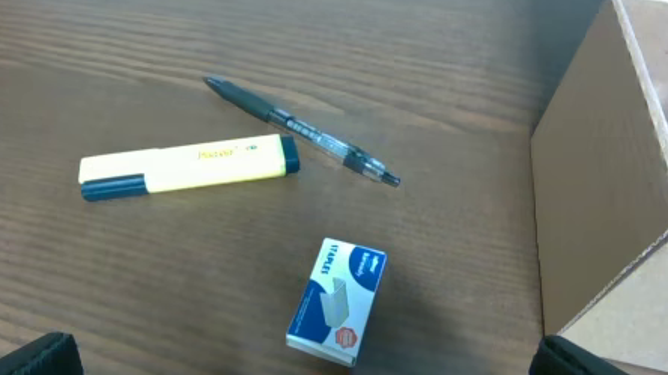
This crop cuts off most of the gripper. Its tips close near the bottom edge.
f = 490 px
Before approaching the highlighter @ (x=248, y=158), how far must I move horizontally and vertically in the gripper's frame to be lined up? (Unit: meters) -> left: 0.028 and down: 0.031
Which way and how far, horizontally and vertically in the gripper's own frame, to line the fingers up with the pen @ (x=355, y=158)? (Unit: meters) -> right: 0.031 and down: 0.035
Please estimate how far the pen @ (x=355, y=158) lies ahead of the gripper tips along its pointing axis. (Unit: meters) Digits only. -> 0.187
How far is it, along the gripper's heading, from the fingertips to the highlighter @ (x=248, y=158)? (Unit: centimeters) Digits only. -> 17.6
